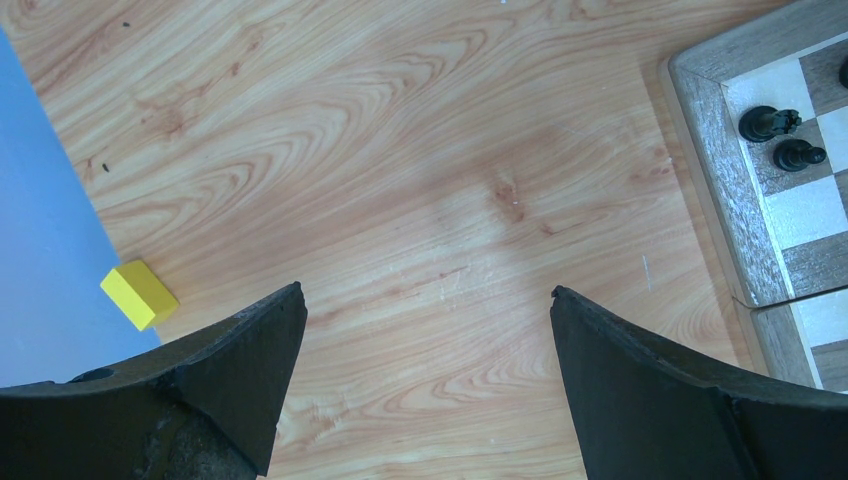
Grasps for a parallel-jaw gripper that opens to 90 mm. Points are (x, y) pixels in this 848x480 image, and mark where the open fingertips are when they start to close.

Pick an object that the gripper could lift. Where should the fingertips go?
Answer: [[727, 140], [804, 108]]

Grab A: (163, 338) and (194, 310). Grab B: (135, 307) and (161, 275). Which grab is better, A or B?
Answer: B

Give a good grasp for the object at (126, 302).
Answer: [[121, 256], [178, 323]]

